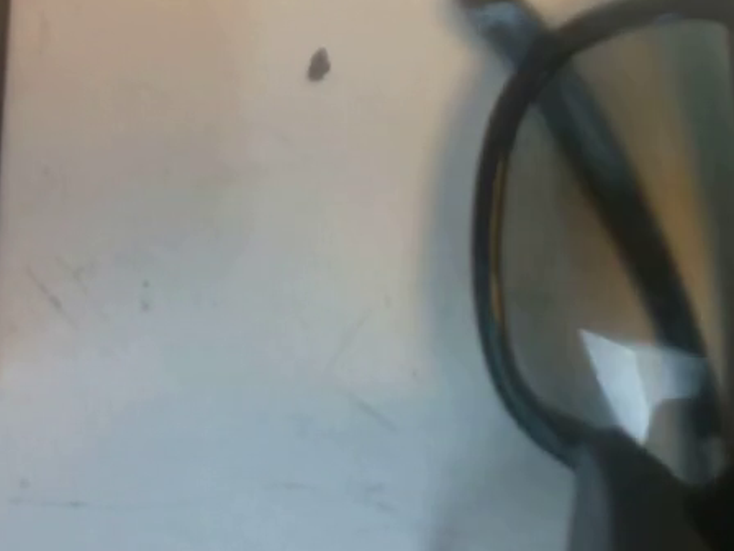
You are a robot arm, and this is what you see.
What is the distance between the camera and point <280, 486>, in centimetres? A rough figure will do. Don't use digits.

Sixteen centimetres

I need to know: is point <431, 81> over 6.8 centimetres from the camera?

Yes

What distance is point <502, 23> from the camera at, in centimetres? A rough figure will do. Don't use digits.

Fourteen centimetres

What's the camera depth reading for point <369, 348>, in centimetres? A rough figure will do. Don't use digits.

Fifteen centimetres

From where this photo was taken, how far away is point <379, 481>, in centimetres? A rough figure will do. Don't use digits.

Sixteen centimetres

